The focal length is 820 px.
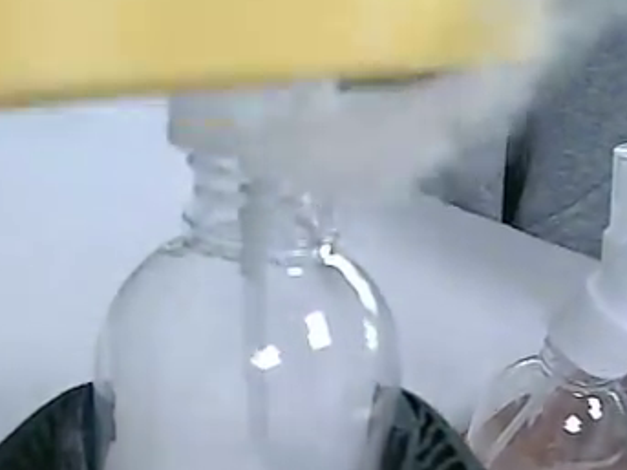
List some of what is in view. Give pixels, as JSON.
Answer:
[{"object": "clear bottle", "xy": [244, 403]}]

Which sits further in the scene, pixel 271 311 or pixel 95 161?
pixel 95 161

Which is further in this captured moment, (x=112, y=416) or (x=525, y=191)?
(x=525, y=191)

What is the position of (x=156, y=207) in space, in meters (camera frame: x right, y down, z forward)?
(-0.100, -0.018, 0.518)

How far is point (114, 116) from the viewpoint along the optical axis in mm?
648

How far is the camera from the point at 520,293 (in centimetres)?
48.0

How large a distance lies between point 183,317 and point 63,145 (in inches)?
20.03

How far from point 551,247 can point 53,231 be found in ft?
1.007

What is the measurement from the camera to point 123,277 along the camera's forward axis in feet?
1.451

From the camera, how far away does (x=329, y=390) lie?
0.115 meters

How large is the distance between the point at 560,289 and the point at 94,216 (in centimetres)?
27.9

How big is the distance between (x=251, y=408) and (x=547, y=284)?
15.89 inches

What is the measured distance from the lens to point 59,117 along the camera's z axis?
637mm

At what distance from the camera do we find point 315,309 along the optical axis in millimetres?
112

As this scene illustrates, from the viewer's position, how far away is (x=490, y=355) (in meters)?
0.421

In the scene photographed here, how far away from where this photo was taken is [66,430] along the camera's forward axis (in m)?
0.115

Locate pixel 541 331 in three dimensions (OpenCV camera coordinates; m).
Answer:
(0.121, 0.052, 0.446)

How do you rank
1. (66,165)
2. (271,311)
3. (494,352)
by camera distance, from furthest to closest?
(66,165)
(494,352)
(271,311)
